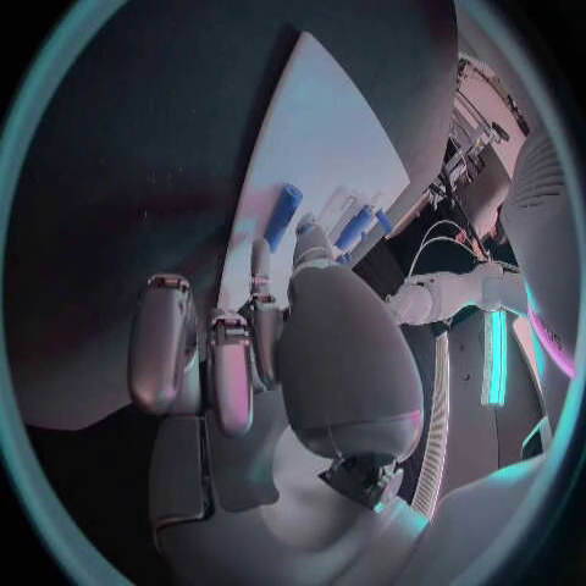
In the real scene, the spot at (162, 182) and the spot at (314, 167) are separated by 4.1 inches, point to point.
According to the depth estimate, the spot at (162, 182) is 2.4 inches from the camera.
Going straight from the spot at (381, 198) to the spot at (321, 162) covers 8.2 inches.
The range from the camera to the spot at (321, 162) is 4.5 inches.
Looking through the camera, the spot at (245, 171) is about 3.4 inches away.
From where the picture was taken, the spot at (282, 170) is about 3.9 inches away.
